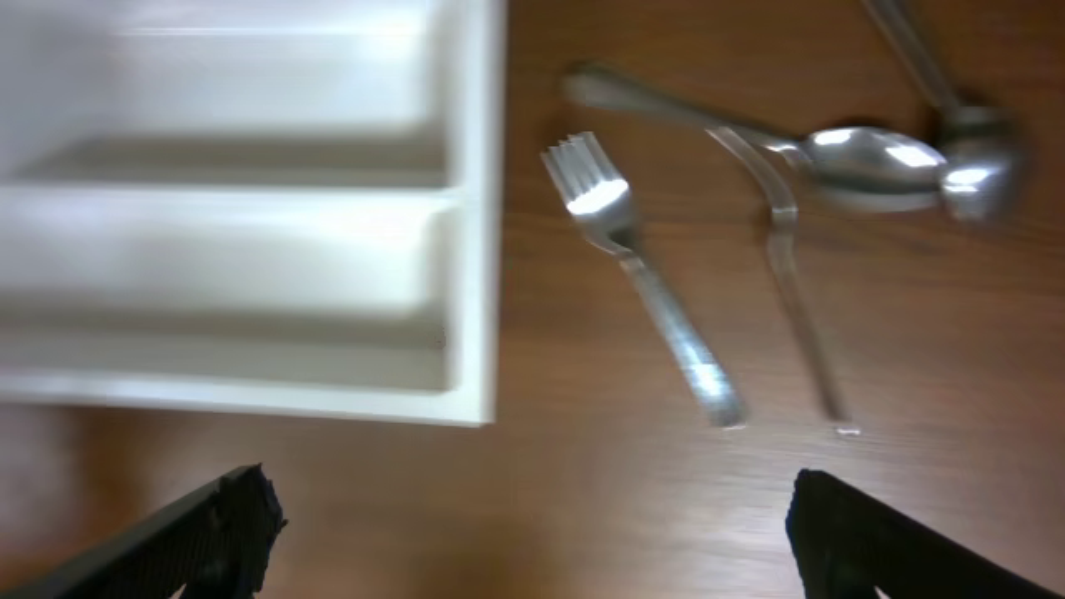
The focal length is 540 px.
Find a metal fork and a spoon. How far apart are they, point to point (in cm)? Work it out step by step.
Metal fork: at (589, 182), depth ≈ 30.0 cm
Spoon: at (874, 167), depth ≈ 28.6 cm
Gap in the image plane ≈ 15.1 cm
Depth gap = 30.0 - 28.6 = 1.4 cm
Straight-line distance = √(gap in the image plane² + depth gap²) = √(15.1² + 1.4²) = 15.2 cm
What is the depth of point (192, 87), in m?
0.311
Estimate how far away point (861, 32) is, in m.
0.275
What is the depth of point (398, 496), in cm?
34.6
